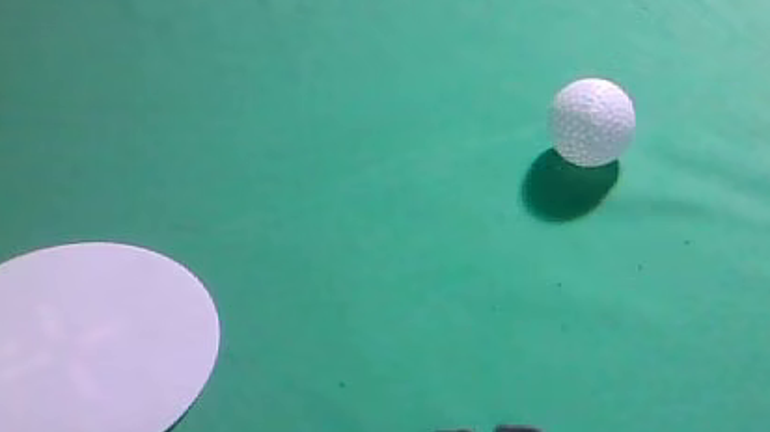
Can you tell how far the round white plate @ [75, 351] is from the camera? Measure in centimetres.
36.6 cm

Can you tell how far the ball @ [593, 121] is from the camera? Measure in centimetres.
39.6 cm

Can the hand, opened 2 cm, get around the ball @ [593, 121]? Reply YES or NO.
NO

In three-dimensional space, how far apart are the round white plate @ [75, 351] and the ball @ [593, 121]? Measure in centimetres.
23.3 cm

